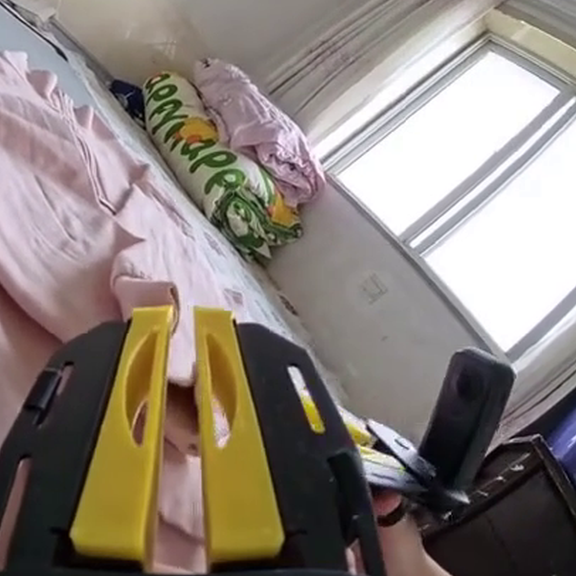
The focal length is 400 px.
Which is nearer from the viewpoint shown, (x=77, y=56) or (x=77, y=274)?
(x=77, y=274)

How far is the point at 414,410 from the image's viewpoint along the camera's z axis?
7.449 ft

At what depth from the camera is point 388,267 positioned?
105.01 inches

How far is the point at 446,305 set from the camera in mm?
2476

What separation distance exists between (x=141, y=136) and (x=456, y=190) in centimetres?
235.5

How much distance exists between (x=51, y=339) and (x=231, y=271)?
1.357 m

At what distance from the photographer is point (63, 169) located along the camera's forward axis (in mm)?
537

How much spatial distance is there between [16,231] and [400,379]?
7.642 feet

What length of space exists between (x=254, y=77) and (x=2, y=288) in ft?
12.468

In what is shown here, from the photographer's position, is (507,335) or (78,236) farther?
(507,335)

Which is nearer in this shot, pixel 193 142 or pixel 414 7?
pixel 193 142

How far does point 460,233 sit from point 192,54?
2.694 m

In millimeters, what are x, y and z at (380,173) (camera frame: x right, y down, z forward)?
(821, -963, 3380)

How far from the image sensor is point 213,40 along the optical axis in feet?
10.550

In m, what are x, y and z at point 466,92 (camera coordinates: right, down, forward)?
(1.719, -1.755, 3.357)

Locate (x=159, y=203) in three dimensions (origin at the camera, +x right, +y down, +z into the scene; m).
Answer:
(-0.330, -0.225, 0.997)

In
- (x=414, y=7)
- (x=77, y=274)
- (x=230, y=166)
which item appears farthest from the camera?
(x=414, y=7)

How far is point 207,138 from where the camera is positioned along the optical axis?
2.388m

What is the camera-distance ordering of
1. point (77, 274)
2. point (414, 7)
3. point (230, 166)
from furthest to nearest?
1. point (414, 7)
2. point (230, 166)
3. point (77, 274)

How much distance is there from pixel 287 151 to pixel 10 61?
6.336 feet

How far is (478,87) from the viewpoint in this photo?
332.2 cm

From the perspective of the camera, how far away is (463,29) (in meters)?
3.198

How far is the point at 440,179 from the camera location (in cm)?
314.8
